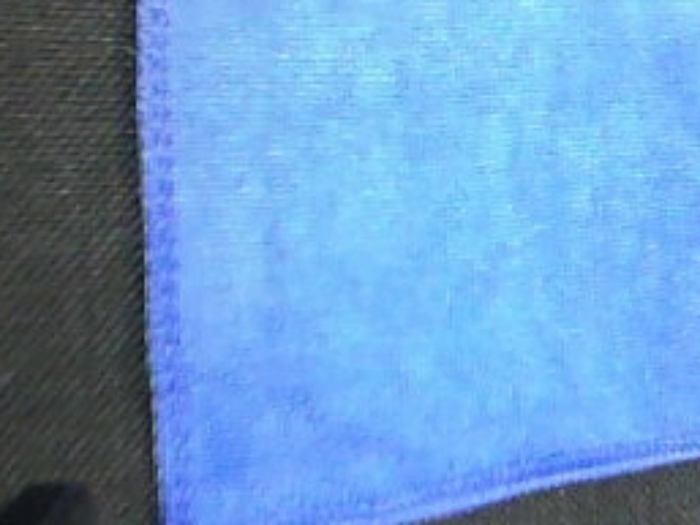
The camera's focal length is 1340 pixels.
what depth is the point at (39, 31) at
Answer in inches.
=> 8.3
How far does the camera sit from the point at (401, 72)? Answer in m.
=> 0.245
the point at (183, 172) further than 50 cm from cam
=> No
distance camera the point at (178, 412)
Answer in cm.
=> 22.5
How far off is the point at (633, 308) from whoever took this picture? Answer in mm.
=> 278
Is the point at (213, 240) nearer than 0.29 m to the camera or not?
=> Yes
